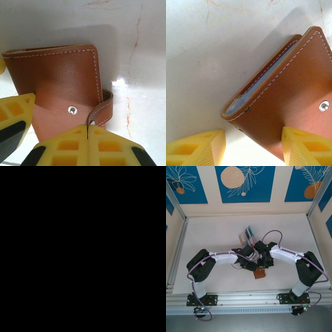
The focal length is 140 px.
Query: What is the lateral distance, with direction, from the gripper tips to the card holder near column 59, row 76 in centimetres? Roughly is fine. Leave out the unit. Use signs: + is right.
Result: -2
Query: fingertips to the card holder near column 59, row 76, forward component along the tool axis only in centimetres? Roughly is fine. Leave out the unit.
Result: 2
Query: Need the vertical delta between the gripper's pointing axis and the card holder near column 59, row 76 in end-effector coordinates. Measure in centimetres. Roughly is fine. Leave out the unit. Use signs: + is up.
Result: +3
